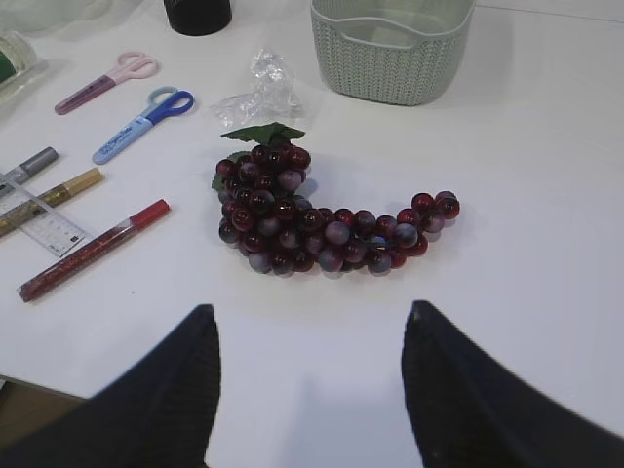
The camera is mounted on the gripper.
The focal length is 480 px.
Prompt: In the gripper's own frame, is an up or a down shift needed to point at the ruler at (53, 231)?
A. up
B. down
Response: B

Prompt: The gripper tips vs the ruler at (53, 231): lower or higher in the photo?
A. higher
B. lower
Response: B

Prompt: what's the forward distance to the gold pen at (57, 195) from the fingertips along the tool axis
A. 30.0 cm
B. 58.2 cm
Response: A

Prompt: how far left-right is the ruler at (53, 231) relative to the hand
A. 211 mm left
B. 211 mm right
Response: A

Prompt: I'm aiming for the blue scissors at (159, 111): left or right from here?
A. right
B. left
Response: B

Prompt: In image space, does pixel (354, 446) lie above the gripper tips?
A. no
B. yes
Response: A

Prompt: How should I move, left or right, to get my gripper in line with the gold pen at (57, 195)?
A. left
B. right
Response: A

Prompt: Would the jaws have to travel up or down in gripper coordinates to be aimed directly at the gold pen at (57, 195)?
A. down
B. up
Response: A

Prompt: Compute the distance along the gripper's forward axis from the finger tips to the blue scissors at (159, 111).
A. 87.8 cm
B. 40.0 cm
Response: B

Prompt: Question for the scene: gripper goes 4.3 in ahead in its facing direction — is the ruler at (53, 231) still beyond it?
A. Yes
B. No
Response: A

